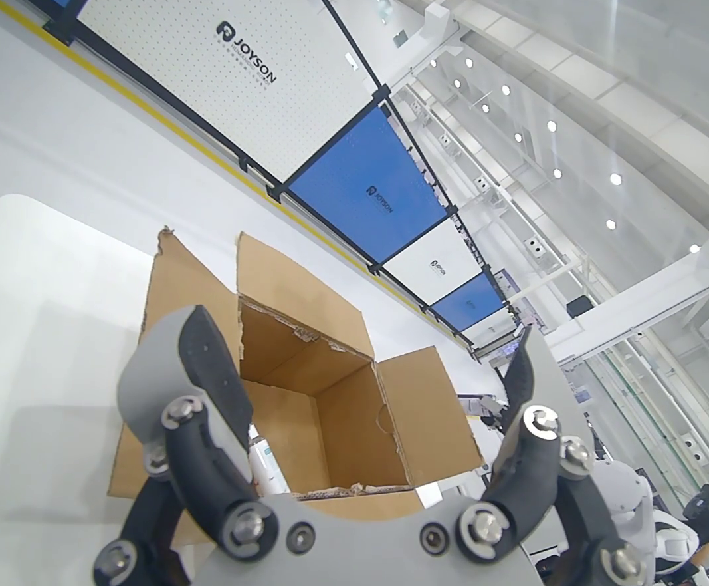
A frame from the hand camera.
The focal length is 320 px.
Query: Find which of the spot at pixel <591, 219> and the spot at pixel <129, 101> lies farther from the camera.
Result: spot at pixel <591, 219>
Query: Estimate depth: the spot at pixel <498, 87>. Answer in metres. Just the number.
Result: 6.05
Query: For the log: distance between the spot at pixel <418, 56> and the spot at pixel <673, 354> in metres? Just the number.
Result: 7.21
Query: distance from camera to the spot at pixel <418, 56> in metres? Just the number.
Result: 5.96
